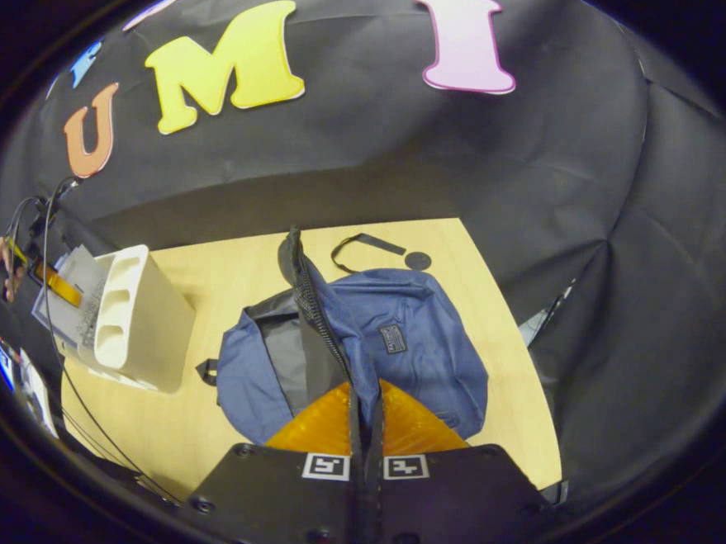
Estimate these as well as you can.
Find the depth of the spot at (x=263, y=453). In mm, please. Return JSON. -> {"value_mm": 63}
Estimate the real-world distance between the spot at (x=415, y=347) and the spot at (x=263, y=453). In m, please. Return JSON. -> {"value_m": 0.340}
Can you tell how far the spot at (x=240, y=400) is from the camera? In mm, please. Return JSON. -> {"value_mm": 332}
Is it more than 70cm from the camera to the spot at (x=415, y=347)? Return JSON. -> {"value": false}
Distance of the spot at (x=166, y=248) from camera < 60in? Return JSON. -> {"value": true}
